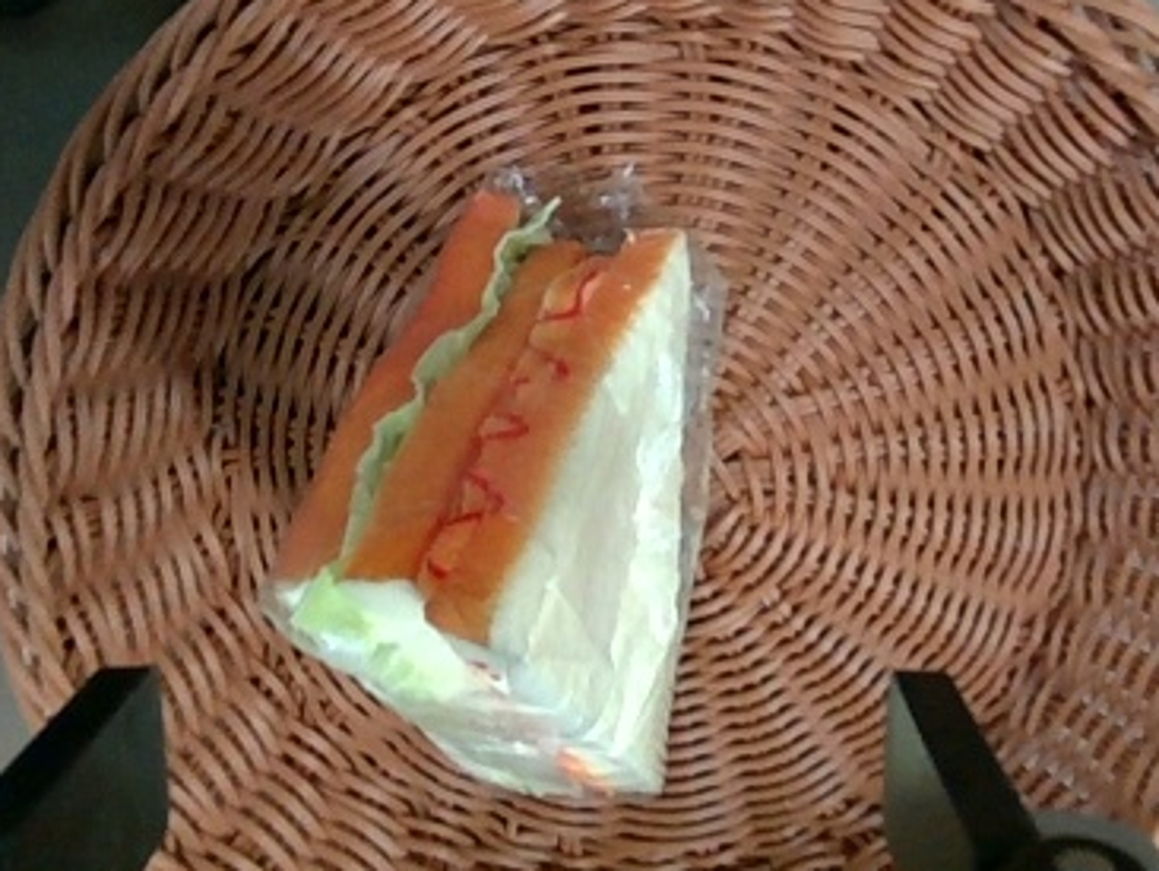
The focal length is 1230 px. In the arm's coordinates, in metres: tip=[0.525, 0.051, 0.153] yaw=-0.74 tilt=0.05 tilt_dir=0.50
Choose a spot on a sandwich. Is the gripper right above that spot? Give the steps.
Sandwich: pixel (527, 492)
Going straight down, the gripper lands at: (544, 615)
Offset right in the picture ≈ -0.003 m
Offset up in the picture ≈ 0.016 m
Picture right, in the arm's axes = (cos(yaw), sin(yaw)) = (cos(-0.74), sin(-0.74)) = (0.738, -0.674)
Picture up, in the arm's axes = (-sin(yaw), cos(yaw)) = (0.674, 0.738)
Move = offset right · picture right + offset up · picture up = -0.003 · (0.738, -0.674) + 0.016 · (0.674, 0.738) = (0.009, 0.014) m
New position = tip + move = (0.525, 0.051) + (0.009, 0.014) = (0.534, 0.065) m
Length of the move = √(0.009² + 0.014²) = 0.017 m
Lined up (within 0.02 m)? 0.017 < 0.02, so yes
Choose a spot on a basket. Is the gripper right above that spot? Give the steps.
Basket: pixel (999, 321)
Going straight down, the gripper lands at: (544, 615)
Offset right in the picture ≈ 0.105 m
Offset up in the picture ≈ 0.030 m
Picture right, in the arm's axes = (cos(yaw), sin(yaw)) = (cos(-0.74), sin(-0.74)) = (0.738, -0.674)
Picture up, in the arm's axes = (-sin(yaw), cos(yaw)) = (0.674, 0.738)
Move = offset right · picture right + offset up · picture up = 0.105 · (0.738, -0.674) + 0.030 · (0.674, 0.738) = (0.098, -0.049) m
New position = tip + move = (0.525, 0.051) + (0.098, -0.049) = (0.623, 0.002) m
Length of the move = √(0.098² + (-0.049)²) = 0.110 m
Lined up (within 0.02 m)? 0.110 ≥ 0.02, so no
